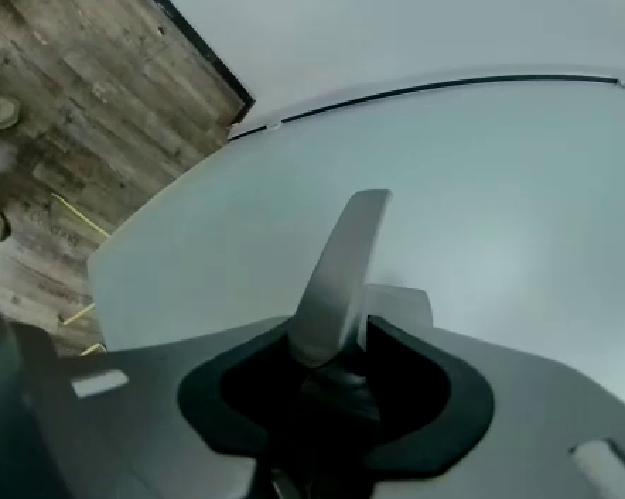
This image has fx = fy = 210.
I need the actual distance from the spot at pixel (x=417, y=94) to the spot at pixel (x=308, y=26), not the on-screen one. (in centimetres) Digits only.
44.7
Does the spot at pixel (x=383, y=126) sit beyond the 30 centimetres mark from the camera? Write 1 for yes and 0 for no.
1
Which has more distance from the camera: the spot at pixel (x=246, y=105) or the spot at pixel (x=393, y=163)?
spot at pixel (x=246, y=105)
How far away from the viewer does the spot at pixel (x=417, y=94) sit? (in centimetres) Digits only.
48.5
